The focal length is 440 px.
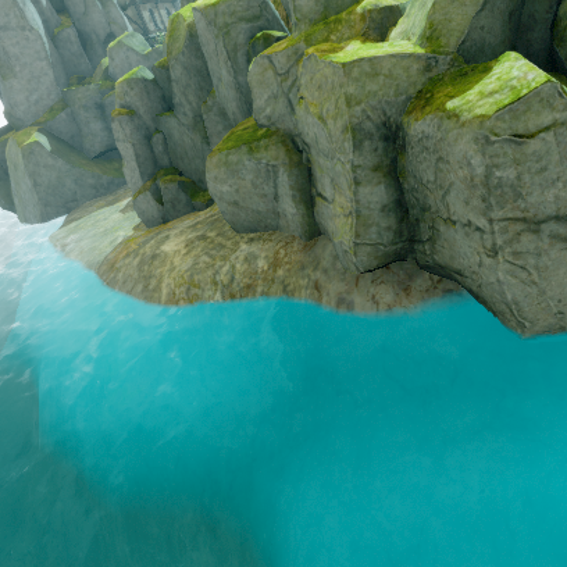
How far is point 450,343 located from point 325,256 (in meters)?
3.81

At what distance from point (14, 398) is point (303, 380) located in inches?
730

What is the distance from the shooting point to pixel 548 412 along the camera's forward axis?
295 inches

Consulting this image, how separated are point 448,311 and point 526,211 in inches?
122

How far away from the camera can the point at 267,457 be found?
438 inches

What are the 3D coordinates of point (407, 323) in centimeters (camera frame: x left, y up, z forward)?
(-270, -86, 949)

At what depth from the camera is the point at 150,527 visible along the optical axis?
12899 millimetres

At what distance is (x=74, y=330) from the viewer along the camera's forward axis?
17.2m

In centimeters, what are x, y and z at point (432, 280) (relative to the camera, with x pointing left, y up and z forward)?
(-337, 7, 985)

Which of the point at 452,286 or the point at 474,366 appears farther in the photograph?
the point at 452,286

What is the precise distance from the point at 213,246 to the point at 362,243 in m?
6.15

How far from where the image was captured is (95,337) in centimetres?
1597

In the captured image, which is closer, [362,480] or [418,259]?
[362,480]

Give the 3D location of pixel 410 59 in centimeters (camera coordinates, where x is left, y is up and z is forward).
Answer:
(-230, 402, 796)

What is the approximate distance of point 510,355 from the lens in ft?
27.6

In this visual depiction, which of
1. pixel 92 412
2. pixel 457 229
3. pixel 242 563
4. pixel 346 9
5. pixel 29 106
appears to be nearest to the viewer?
pixel 457 229

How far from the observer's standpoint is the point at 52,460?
54.2 feet

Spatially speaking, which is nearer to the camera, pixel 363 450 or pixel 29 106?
pixel 363 450

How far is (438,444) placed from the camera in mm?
8033

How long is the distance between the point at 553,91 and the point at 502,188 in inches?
57.0

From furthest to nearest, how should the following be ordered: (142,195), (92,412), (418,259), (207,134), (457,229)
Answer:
(142,195)
(207,134)
(92,412)
(418,259)
(457,229)

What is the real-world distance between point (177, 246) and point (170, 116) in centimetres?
622

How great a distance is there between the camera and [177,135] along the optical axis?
18.1 meters
